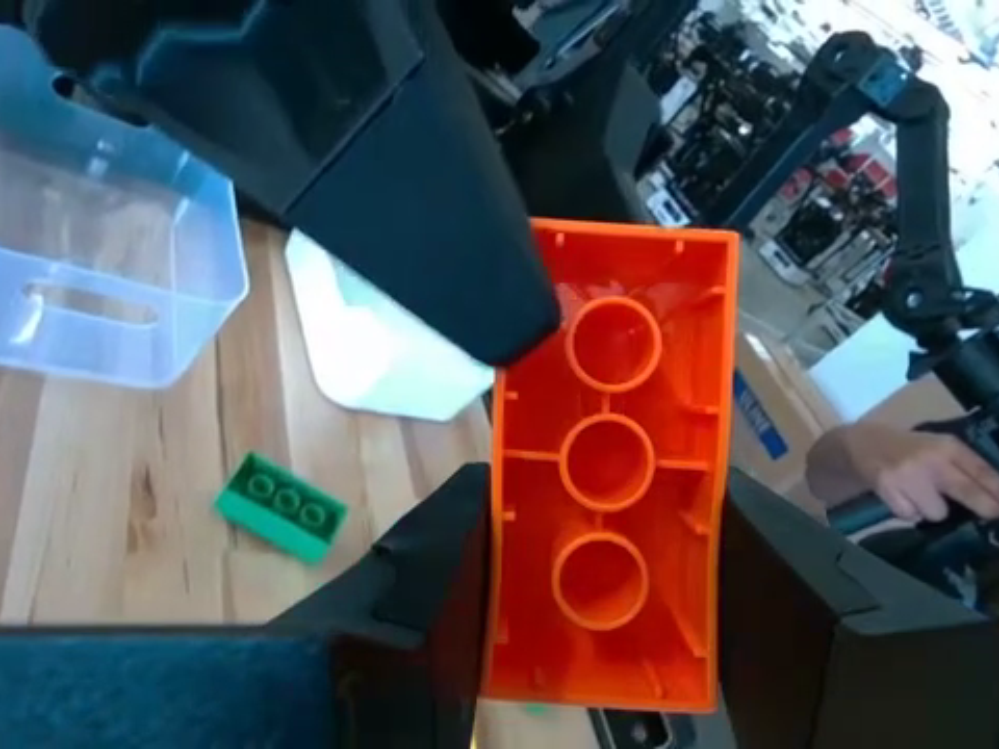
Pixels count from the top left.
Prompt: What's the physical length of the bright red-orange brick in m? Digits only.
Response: 0.069

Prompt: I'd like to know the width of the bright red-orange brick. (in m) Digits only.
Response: 0.032

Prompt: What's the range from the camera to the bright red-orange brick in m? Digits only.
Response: 0.097

